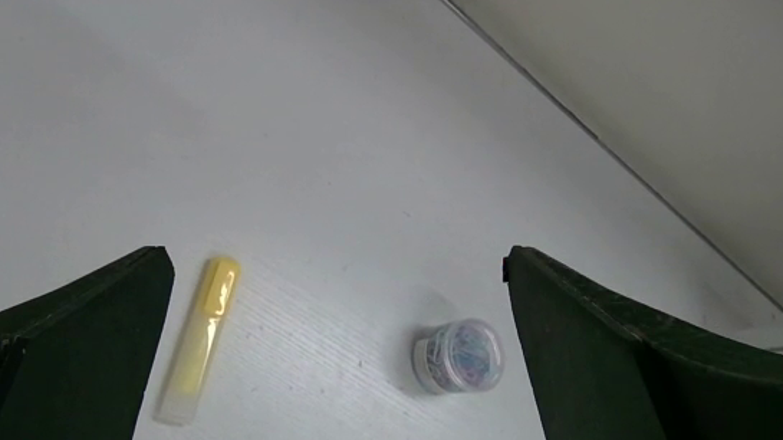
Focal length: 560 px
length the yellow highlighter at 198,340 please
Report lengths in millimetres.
118 millimetres

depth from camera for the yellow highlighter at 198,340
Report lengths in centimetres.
39.4 centimetres

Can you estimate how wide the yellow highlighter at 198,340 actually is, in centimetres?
2.5 centimetres

